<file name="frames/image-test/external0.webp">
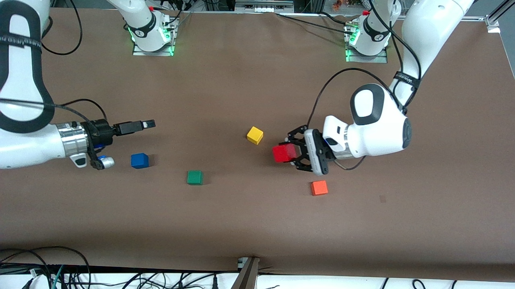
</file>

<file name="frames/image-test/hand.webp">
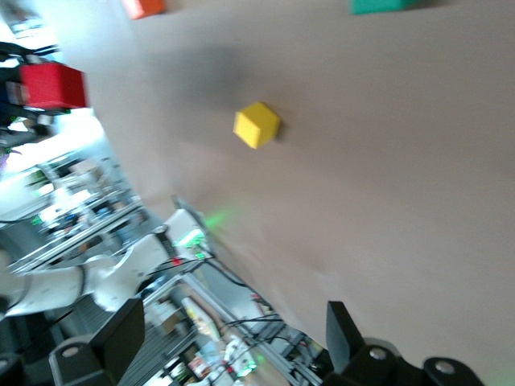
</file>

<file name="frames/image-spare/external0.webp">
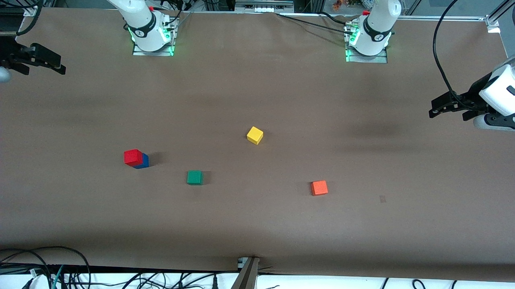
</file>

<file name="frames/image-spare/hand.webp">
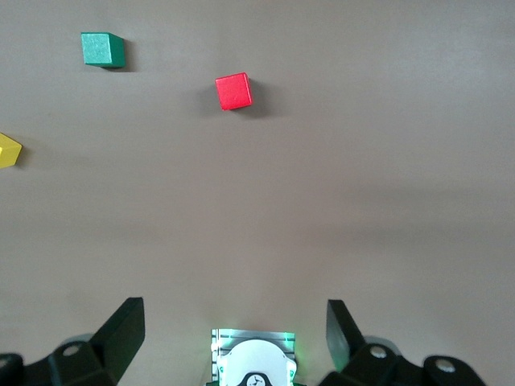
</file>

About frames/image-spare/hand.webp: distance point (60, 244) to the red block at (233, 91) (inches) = 20.0
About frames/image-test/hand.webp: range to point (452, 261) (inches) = 16.0
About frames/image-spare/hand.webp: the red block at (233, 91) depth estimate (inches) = 20.1
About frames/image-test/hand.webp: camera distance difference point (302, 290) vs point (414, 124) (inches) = 16.8
